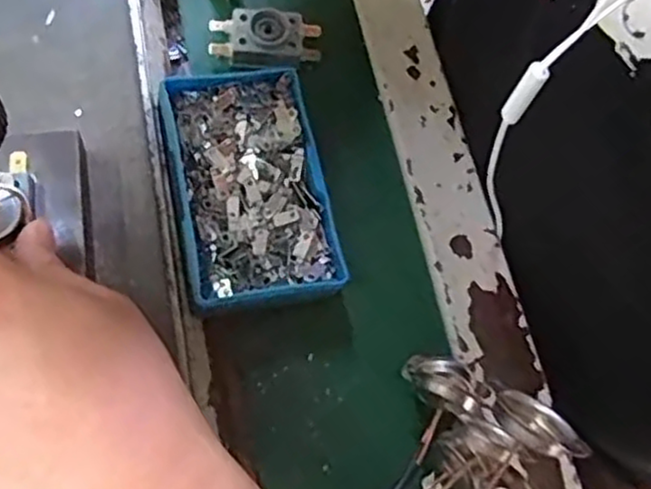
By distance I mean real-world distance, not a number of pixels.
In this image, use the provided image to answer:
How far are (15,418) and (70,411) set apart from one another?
14mm

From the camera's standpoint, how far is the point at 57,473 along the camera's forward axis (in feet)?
0.57

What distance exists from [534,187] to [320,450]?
164mm

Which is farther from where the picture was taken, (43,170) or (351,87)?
(351,87)

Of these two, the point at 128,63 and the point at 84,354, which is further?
the point at 128,63

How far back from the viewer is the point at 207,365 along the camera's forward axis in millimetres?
322

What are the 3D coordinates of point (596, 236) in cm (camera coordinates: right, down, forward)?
(12.1, -0.5, 33.1)

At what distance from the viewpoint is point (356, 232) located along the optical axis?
0.36 m

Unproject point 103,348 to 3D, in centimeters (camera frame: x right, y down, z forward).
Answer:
(-6.2, 2.9, 19.4)

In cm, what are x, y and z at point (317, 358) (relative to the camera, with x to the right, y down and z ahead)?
(-0.5, 5.2, 33.6)

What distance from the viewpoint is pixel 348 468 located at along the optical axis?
0.32 metres

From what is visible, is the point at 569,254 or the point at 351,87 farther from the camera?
the point at 351,87

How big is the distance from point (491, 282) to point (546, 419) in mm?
118

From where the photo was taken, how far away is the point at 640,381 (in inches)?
11.81

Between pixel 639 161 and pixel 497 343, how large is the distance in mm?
106

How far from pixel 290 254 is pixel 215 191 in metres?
0.05

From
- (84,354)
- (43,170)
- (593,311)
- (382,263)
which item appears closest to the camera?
(84,354)

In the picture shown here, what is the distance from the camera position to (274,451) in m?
0.32

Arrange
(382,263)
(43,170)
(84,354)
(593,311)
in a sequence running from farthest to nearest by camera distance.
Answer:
(382,263)
(593,311)
(43,170)
(84,354)

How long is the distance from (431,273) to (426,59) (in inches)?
4.80

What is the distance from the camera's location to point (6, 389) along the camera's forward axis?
0.18m

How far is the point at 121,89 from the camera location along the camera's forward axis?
0.32m

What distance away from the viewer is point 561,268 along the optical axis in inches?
13.36
